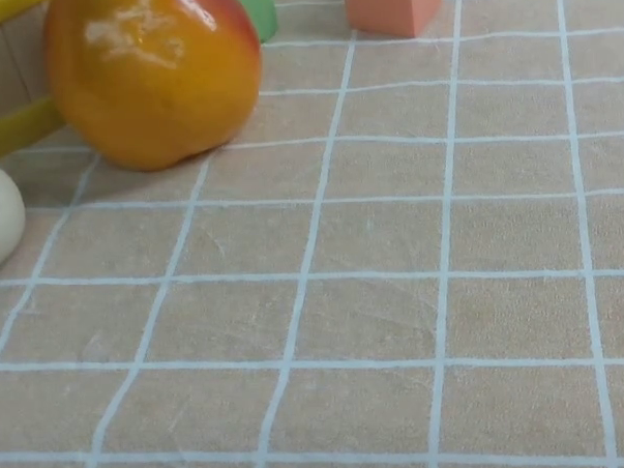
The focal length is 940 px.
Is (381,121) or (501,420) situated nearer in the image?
(501,420)

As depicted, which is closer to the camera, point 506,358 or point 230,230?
point 506,358

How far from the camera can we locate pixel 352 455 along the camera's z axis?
0.884 ft

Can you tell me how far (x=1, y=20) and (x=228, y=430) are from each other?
20.2cm

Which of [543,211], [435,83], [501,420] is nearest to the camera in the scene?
[501,420]

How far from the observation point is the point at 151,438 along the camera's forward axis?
28.6 cm

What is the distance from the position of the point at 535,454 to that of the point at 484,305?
2.41 inches

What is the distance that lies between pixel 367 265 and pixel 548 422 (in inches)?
3.61

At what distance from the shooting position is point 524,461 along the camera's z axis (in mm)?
258

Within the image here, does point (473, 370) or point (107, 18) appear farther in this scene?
point (107, 18)

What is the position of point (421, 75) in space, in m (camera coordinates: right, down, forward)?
(0.049, -0.071, 0.419)

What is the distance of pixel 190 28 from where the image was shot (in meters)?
0.36

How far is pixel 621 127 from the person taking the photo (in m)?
0.37

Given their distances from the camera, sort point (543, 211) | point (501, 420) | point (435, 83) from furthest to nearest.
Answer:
1. point (435, 83)
2. point (543, 211)
3. point (501, 420)

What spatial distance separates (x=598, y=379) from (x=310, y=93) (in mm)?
200

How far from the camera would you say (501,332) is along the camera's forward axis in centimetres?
29.6

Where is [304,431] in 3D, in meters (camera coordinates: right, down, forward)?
(-0.002, 0.059, 0.279)

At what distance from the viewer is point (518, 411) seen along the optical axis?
27.1cm

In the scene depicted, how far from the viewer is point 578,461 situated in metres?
0.26

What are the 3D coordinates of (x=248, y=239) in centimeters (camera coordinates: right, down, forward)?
(-2.3, 0.2, 35.1)

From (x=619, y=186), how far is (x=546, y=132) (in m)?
0.04

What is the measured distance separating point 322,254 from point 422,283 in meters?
0.04

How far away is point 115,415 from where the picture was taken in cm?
29.6
